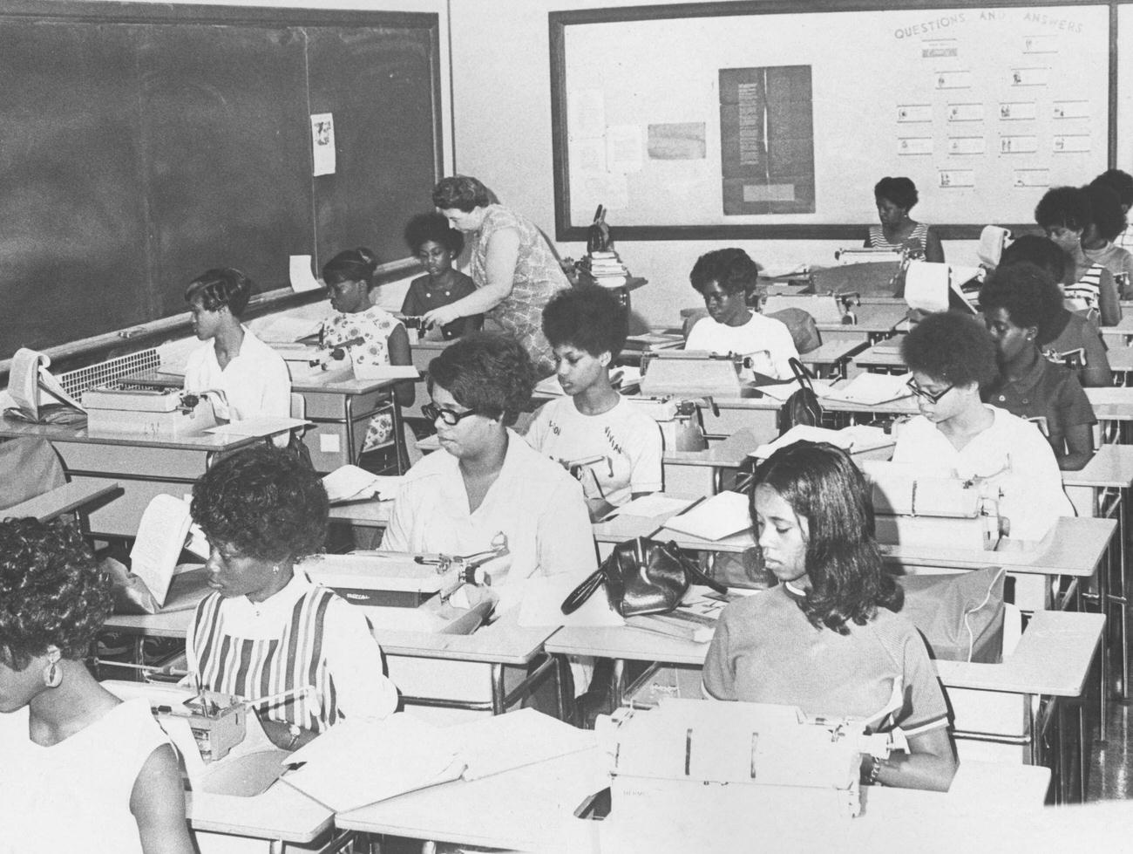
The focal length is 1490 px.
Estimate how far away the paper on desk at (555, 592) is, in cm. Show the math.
Opposite edges: (517, 618), (623, 618)
True size ≈ 22.8 cm
Apparent size = 623 - 517 = 106 px
Depth = focal length * true size / apparent size = 1490 * 22.8 / 106 = 320.5 cm
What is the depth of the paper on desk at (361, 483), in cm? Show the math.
Opposite edges: (323, 484), (401, 479)
True size ≈ 22.4 cm
Apparent size = sqrt((401 - 323)^2 + (484 - 479)^2) = 78 px
Depth = focal length * true size / apparent size = 1490 * 22.4 / 78 = 427.9 cm
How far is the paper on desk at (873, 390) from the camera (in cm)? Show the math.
Opposite edges: (827, 393), (911, 393)
True size ≈ 29.9 cm
Apparent size = 911 - 827 = 84 px
Depth = focal length * true size / apparent size = 1490 * 29.9 / 84 = 530.4 cm
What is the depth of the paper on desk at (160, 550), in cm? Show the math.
Opposite edges: (188, 499), (153, 600)
True size ≈ 23.7 cm
Apparent size = sqrt((188 - 153)^2 + (600 - 499)^2) = 107 px
Depth = focal length * true size / apparent size = 1490 * 23.7 / 107 = 330.0 cm
